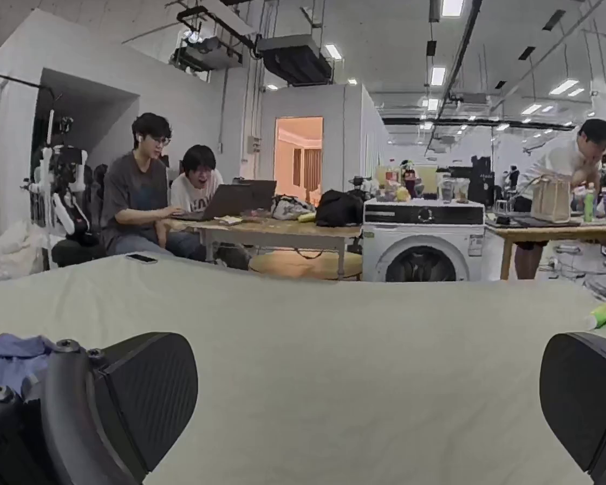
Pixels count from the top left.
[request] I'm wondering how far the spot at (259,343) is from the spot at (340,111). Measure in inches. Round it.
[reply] It's about 248 in.
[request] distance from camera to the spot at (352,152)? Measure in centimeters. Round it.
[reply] Looks like 627 cm.
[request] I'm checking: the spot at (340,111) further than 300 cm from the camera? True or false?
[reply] True
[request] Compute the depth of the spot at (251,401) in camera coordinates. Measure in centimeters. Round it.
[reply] I'd say 50 cm.
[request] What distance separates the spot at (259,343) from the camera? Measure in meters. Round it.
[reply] Close to 0.71 m.
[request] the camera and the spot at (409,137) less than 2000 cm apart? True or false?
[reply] True
